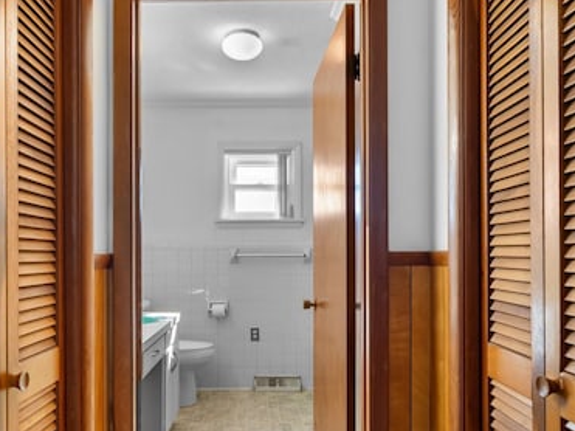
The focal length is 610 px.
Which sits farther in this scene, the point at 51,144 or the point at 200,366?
the point at 200,366

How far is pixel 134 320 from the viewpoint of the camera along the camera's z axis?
1.79 m

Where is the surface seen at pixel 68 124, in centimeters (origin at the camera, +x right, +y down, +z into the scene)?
(-57, -23, 156)

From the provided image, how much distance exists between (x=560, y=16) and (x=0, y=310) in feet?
3.84

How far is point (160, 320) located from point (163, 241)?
1318mm

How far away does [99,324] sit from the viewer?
1693 mm

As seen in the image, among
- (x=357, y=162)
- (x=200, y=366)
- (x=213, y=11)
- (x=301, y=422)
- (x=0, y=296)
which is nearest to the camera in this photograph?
(x=0, y=296)

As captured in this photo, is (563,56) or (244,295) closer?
(563,56)

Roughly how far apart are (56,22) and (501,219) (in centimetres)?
120

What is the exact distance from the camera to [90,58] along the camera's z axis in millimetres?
1624

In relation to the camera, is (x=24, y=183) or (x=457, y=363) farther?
(x=457, y=363)

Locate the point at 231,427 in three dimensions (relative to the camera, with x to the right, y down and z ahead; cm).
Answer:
(-34, 129, 362)

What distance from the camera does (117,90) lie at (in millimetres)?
1810

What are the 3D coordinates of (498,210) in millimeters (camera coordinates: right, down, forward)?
(498, -11, 1477)

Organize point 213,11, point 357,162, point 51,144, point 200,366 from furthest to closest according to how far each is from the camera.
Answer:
point 200,366
point 213,11
point 357,162
point 51,144

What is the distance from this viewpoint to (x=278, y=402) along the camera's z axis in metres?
4.23

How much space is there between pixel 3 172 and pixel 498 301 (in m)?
1.13

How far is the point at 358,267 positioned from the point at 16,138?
3.79ft

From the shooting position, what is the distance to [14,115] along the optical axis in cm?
122

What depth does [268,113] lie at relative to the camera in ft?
15.5

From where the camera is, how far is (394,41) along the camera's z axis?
1869 millimetres

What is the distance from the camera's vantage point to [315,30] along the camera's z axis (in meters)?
3.34

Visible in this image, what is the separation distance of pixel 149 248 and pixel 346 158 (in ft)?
9.42
